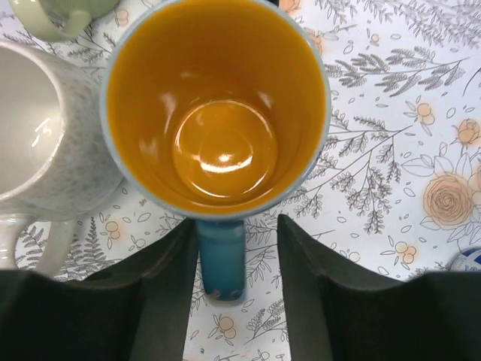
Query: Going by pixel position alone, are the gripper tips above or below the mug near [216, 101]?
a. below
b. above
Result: a.
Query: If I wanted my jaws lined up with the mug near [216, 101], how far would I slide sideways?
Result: 1.1 centimeters left.
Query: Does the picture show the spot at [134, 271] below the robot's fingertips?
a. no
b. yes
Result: b.
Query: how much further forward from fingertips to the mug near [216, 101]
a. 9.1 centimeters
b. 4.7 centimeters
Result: b.
